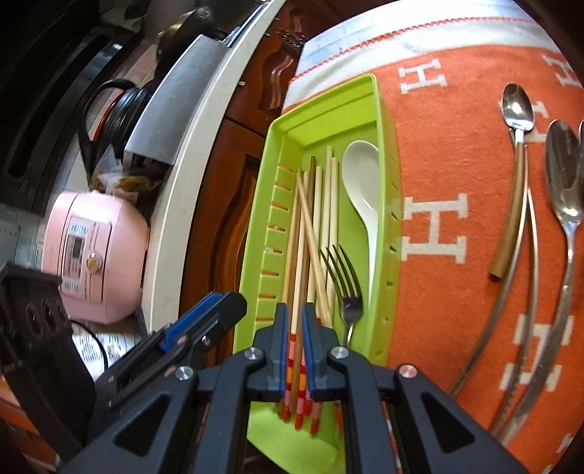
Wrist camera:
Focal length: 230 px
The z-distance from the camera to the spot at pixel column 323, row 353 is 8.1 cm.
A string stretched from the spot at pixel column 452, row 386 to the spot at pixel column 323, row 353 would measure 9.4 cm.
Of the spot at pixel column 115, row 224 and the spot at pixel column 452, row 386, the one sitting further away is the spot at pixel column 115, row 224.
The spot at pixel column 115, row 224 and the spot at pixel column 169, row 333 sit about 25.9 cm from each other.
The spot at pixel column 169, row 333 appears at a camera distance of 12.8 cm.
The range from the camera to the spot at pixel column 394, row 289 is 12.7 cm.
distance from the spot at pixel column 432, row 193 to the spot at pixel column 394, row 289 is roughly 6.9 cm
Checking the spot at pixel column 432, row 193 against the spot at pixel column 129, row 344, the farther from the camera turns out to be the spot at pixel column 129, row 344.
